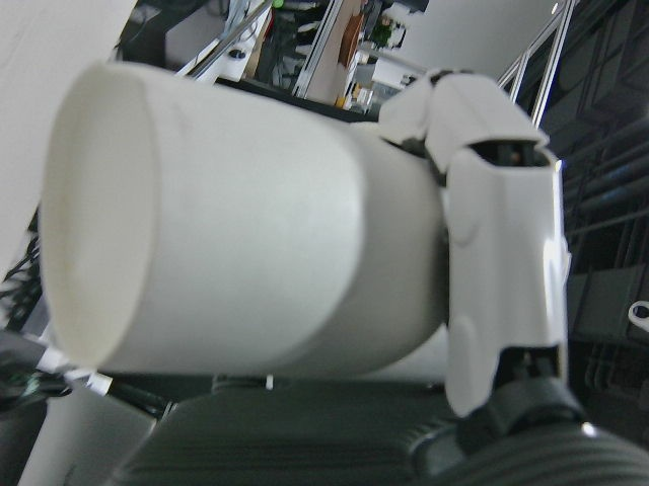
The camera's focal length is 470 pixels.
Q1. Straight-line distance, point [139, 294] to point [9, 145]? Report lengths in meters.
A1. ~0.424 m

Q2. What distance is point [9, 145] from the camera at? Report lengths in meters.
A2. ~0.416 m

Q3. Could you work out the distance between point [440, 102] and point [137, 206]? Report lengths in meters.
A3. ~0.074 m

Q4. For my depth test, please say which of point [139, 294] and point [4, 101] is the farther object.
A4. point [4, 101]

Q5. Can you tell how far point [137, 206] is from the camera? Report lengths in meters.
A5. ~0.087 m

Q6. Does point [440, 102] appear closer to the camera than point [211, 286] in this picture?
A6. nope

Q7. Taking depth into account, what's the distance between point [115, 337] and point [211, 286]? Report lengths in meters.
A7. ~0.022 m

